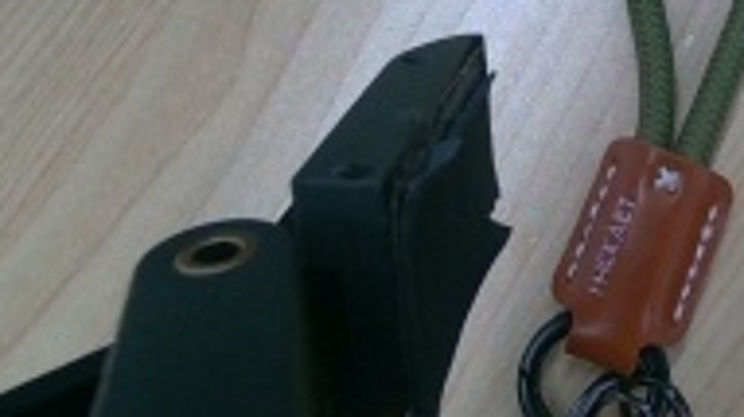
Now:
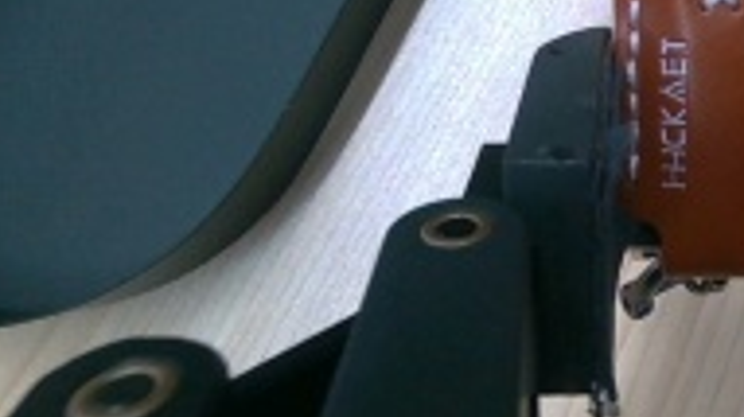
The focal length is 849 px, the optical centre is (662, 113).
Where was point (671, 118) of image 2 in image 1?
moved
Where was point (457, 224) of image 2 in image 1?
on the gripper
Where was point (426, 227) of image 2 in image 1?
on the gripper
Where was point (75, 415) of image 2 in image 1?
on the gripper
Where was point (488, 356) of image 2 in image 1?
on the gripper
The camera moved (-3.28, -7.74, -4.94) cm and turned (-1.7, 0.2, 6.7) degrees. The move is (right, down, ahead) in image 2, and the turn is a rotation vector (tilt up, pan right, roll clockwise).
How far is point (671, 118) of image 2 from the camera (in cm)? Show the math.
Same point in image 1: it moved, so can't triangulate
Estimated depth ~ 10.2 cm
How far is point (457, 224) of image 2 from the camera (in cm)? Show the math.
Same point in image 1: it moves with the camera, so can't triangulate
Estimated depth ~ 7.9 cm
